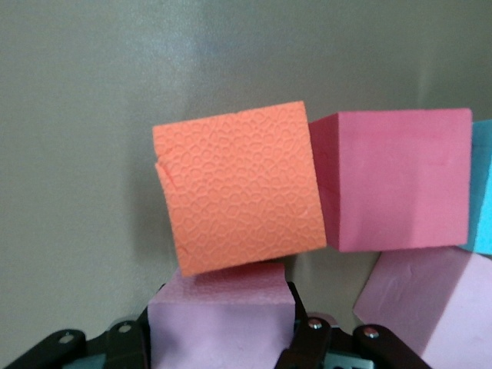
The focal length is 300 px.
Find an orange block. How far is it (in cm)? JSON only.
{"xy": [236, 173], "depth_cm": 11.0}
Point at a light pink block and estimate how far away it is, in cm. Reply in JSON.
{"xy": [429, 294], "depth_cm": 14.4}
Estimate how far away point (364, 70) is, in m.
0.177
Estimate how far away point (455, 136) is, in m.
0.123
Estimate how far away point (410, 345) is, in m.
0.142
